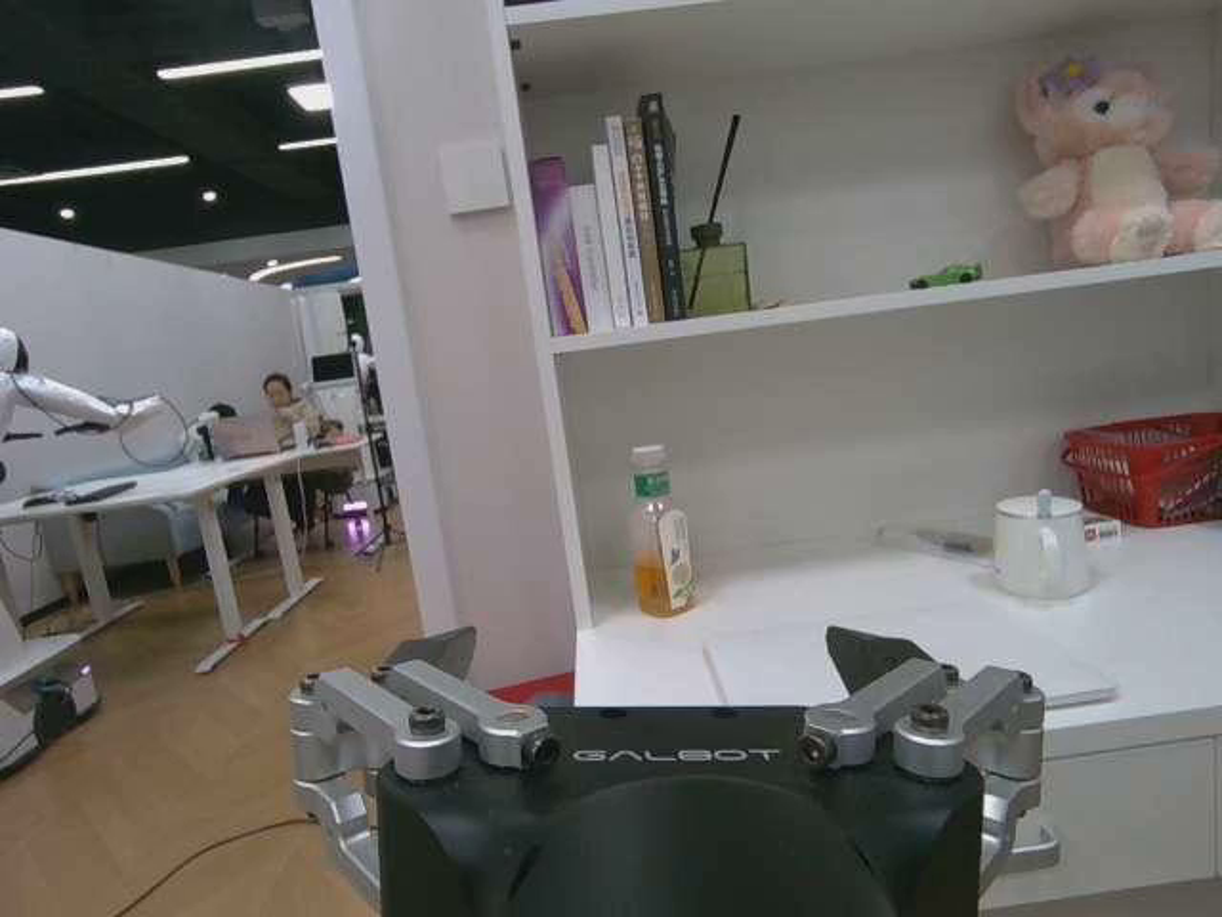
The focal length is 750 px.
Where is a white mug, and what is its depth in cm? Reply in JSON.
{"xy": [1041, 545], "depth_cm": 78.8}
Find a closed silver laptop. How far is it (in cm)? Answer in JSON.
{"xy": [785, 660], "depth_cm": 72.3}
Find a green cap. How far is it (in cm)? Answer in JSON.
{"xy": [650, 457], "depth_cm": 88.0}
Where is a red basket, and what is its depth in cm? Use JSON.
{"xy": [1150, 469], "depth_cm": 95.3}
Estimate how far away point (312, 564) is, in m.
4.332
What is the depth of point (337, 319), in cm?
505.0
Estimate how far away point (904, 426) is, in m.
1.110
